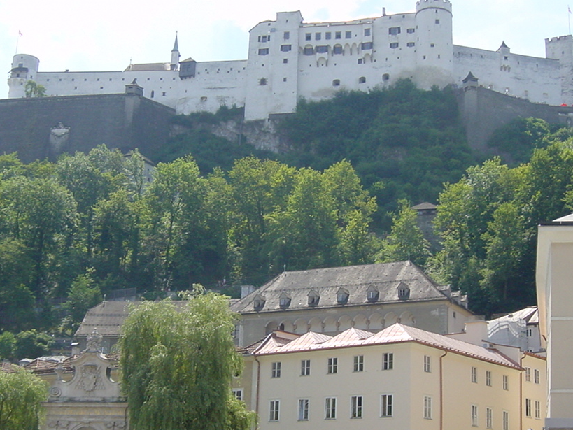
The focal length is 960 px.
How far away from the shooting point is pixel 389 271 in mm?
71376

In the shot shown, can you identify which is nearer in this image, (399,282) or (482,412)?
(482,412)

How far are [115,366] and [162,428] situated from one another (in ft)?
42.2

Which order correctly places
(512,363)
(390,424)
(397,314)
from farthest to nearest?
(397,314) > (512,363) > (390,424)

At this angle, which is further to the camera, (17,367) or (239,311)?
(239,311)

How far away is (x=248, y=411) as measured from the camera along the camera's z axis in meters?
44.5

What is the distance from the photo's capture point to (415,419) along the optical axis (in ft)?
150

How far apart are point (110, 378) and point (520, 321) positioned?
33.1m

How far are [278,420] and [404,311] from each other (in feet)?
63.0

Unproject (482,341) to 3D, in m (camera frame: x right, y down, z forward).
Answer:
(11.87, 7.68, 57.36)

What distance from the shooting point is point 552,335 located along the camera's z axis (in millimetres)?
34934

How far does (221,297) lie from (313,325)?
84.2ft

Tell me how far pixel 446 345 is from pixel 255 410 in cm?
1089

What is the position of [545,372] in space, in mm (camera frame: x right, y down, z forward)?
(15637, 9508, 56884)

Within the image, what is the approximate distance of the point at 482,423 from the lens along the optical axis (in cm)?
5028

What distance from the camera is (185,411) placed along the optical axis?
130 ft

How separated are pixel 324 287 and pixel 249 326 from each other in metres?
6.27

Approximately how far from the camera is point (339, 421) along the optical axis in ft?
159

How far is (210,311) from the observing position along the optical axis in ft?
142

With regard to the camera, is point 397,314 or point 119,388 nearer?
point 119,388

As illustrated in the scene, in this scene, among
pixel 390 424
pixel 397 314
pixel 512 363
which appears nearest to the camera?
pixel 390 424

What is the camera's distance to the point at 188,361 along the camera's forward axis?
135 ft

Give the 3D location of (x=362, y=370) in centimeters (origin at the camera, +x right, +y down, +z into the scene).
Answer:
(387, 790, 4835)
